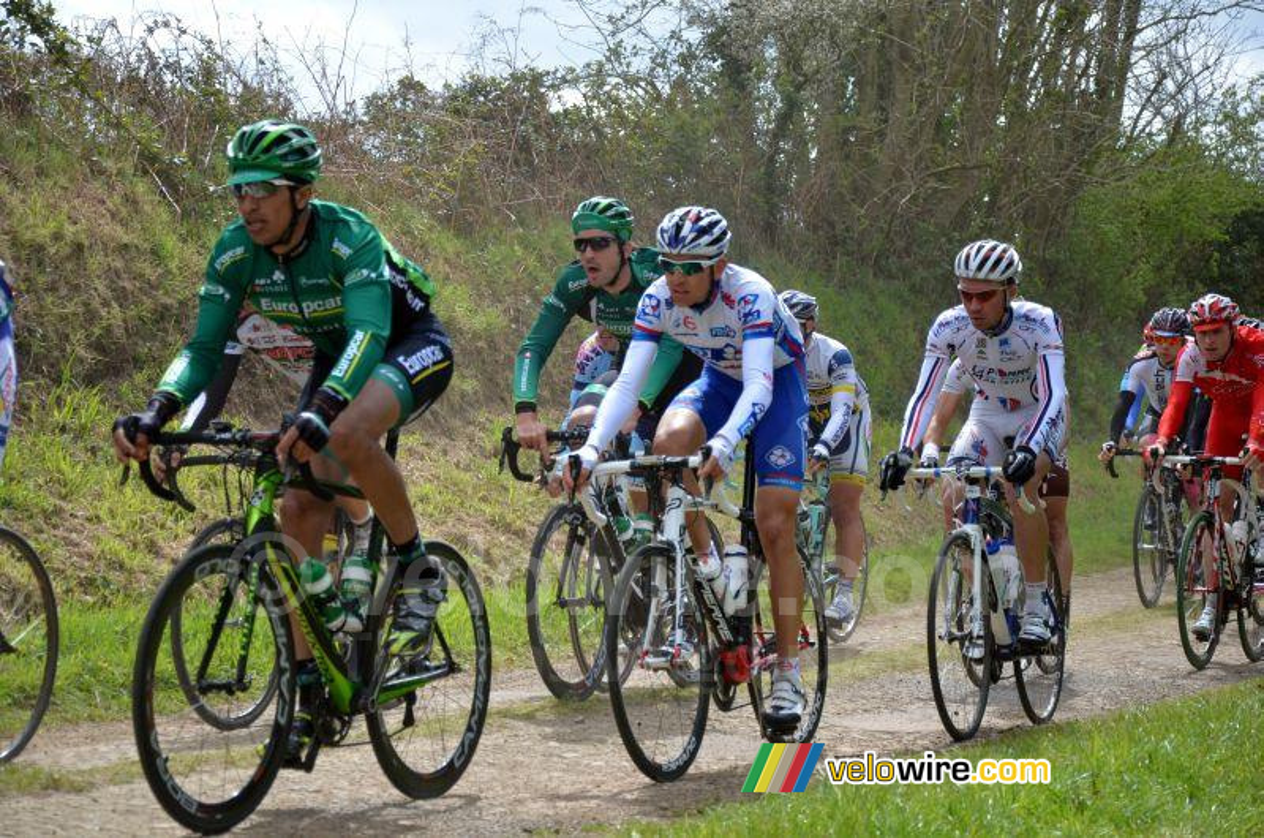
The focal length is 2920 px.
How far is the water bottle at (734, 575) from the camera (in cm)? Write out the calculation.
Endpoints: (736, 544), (736, 614)
True size ~ 30.6 cm
Size in the image = 614 - 544 = 70 px
Distance = focal length * true size / size in the image = 2920 * 30.6 / 70 = 1276.5 cm
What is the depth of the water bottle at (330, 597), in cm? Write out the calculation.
Endpoints: (305, 558), (348, 633)
True size ~ 30.0 cm
Size in the image = sqrt((348 - 305)**2 + (633 - 558)**2) = 86 px
Distance = focal length * true size / size in the image = 2920 * 30.0 / 86 = 1018.6 cm
